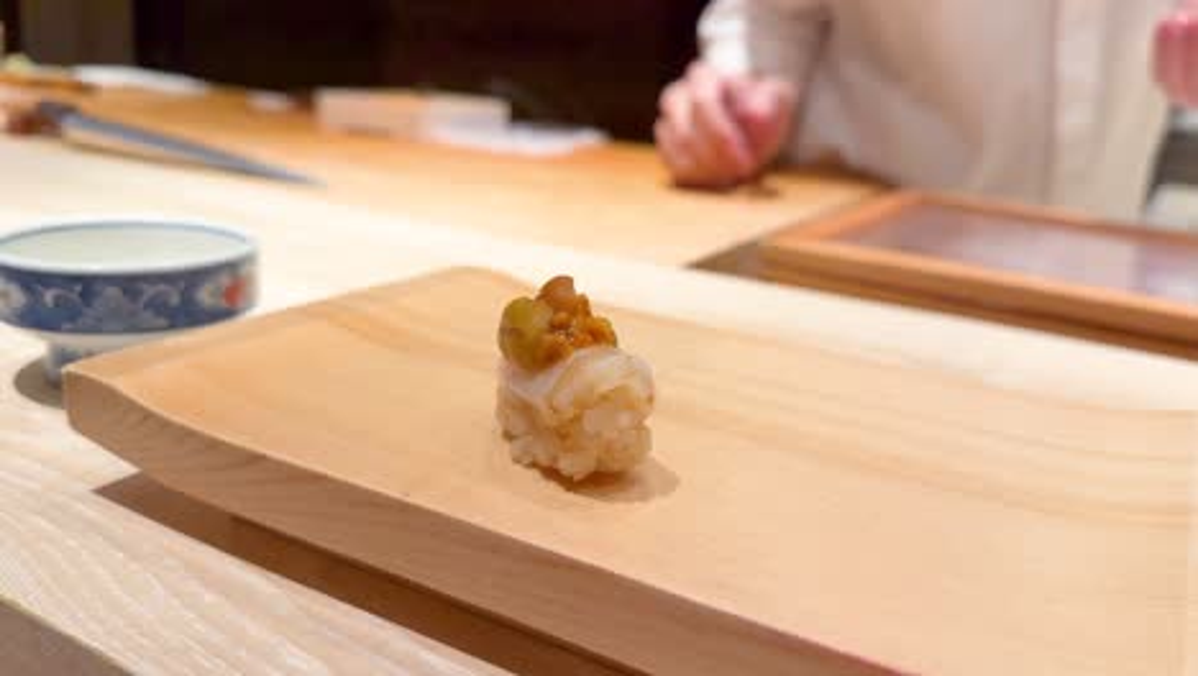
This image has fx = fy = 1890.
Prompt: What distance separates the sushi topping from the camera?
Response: 48.1 centimeters

